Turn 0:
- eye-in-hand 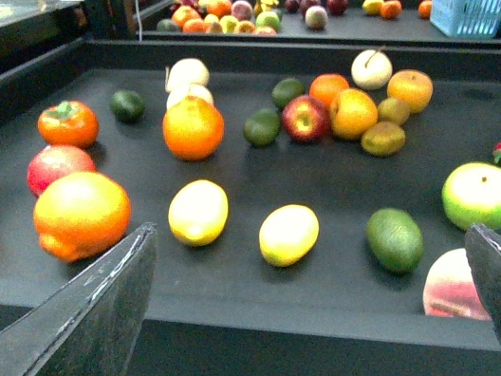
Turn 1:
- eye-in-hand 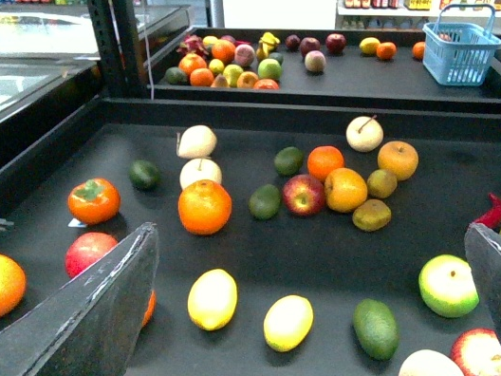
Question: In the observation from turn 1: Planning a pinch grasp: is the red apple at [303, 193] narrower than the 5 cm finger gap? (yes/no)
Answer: No

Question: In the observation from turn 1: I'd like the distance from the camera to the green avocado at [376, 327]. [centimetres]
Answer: It's roughly 48.6 cm from the lens.

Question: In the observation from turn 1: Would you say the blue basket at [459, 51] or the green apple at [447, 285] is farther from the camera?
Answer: The blue basket is more distant.

